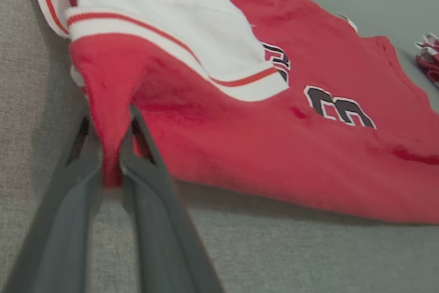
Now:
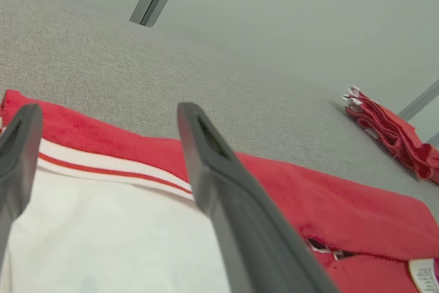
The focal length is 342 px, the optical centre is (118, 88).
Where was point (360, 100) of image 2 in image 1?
[436, 50]
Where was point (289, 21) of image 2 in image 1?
out of view
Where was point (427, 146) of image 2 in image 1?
out of view
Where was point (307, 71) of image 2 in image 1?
[365, 10]
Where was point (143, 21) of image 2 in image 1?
out of view
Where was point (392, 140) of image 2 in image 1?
out of view
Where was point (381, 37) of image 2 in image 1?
out of view
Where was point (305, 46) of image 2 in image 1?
out of view
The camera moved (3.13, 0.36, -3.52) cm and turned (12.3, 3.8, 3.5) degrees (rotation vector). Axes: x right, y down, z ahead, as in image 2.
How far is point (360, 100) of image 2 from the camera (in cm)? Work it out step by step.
Same point in image 1: (436, 50)
Lens distortion: too large to triangulate
Depth ≈ 51.1 cm
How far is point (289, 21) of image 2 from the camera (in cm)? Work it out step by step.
Same point in image 1: out of view, so can't triangulate
Depth ≈ 87.1 cm
